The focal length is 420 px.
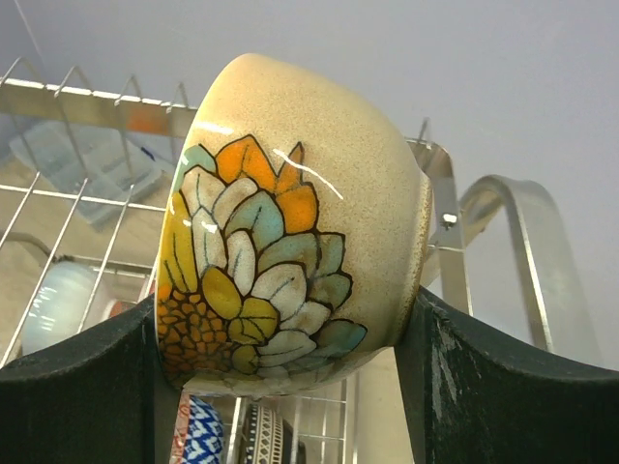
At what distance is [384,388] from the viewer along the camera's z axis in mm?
548

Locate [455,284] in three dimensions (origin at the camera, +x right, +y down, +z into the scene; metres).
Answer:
(0.079, 0.029, 0.232)

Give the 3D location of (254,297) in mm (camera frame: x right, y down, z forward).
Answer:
(-13, 15, 96)

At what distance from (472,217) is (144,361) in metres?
0.196

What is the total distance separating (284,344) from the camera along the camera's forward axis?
10.1 centimetres

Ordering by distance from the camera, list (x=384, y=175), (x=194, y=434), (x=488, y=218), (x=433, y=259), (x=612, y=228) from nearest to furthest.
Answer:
(x=384, y=175)
(x=488, y=218)
(x=433, y=259)
(x=194, y=434)
(x=612, y=228)

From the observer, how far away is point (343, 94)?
0.112 meters

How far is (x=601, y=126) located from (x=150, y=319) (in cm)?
38.4

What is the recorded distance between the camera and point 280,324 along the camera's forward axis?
0.098m

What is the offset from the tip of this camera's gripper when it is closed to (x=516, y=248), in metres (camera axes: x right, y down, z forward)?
(0.094, -0.010, 0.031)

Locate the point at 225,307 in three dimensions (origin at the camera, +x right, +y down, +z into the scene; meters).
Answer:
(-0.019, 0.017, 0.095)

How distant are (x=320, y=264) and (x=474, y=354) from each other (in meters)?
0.037

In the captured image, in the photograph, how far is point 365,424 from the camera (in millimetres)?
521

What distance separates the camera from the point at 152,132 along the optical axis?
271mm

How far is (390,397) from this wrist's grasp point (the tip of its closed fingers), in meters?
0.454

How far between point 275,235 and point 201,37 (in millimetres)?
462

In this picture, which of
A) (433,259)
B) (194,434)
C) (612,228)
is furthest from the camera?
(612,228)

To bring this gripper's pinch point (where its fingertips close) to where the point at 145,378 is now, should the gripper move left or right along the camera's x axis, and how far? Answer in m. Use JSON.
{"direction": "left", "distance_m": 0.032}

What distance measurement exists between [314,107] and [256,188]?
1.06 inches

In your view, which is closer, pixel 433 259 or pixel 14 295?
pixel 433 259

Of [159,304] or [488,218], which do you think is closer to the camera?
[159,304]

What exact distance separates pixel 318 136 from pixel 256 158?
16 mm

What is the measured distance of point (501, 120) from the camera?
0.382 metres

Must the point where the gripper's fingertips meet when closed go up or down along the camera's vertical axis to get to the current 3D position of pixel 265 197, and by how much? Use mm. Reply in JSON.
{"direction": "up", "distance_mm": 25}

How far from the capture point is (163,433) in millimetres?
109

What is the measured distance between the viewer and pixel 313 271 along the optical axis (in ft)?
0.318
